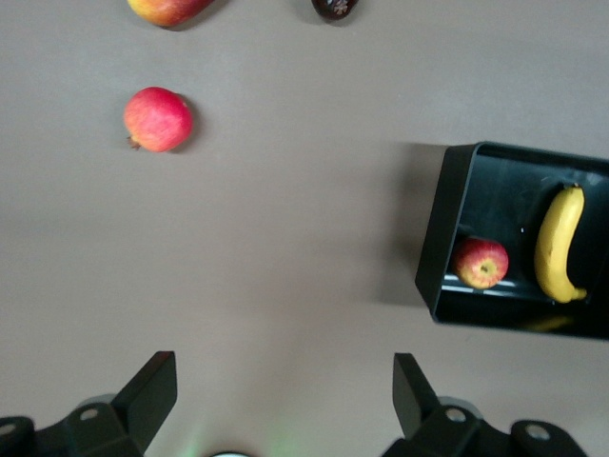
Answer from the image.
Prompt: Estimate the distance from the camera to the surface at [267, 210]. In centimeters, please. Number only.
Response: 54.5

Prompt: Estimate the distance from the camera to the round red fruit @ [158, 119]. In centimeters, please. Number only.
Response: 44.0

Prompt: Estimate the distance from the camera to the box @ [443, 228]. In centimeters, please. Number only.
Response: 49.5

